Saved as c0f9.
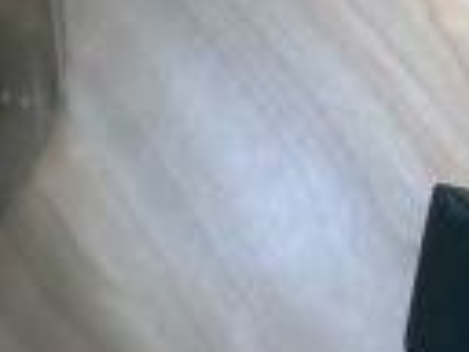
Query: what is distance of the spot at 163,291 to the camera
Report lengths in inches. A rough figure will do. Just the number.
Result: 6
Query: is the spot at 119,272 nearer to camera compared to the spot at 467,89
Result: Yes.
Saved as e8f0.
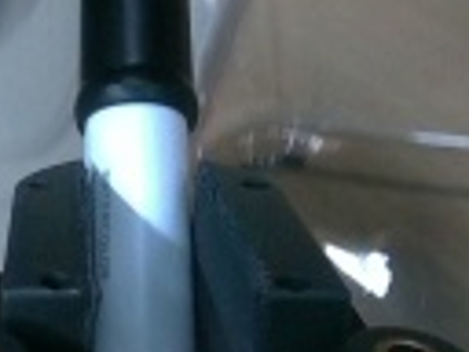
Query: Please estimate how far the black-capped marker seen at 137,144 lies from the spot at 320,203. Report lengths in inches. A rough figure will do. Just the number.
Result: 5
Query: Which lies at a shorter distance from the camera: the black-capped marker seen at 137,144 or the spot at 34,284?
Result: spot at 34,284
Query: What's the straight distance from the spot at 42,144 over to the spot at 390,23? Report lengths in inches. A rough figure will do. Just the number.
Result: 4
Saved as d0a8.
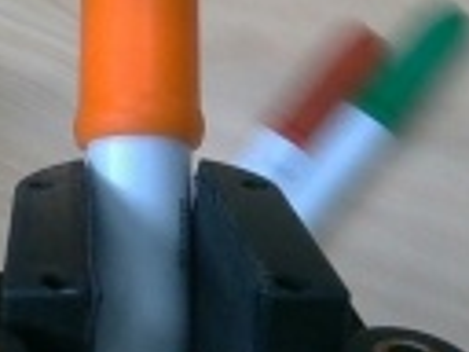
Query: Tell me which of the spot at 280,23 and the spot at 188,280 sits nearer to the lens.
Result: spot at 188,280
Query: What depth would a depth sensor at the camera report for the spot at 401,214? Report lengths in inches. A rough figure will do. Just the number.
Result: 10
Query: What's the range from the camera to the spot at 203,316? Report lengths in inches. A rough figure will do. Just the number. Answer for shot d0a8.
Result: 4
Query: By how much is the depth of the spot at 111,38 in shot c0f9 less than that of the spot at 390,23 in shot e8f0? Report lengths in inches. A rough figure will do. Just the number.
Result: 3
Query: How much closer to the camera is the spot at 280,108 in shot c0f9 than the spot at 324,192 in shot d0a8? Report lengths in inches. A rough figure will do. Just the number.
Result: 3
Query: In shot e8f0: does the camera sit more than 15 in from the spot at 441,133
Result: No.
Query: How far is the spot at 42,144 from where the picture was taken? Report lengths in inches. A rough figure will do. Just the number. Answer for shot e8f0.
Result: 9
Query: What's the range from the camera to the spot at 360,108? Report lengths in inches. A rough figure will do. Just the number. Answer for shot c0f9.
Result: 7
